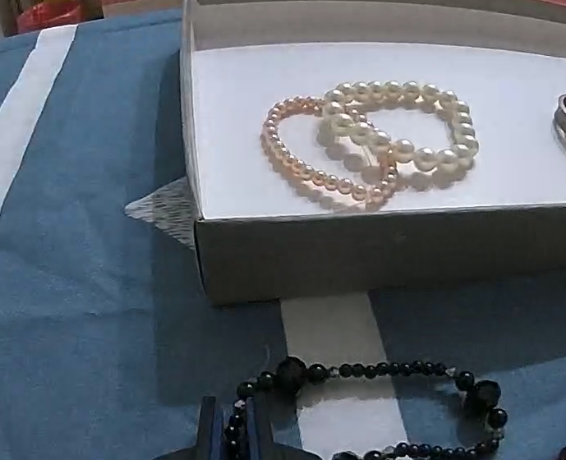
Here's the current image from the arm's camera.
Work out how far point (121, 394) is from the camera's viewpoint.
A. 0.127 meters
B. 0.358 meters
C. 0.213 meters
A.

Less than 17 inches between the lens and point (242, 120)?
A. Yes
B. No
A.

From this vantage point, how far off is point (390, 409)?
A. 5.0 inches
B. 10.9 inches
A.

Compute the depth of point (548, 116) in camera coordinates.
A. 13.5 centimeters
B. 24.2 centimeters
B.

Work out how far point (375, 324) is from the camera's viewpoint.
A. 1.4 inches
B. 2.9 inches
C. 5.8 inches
C.

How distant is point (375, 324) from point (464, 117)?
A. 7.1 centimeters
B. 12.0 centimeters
B.

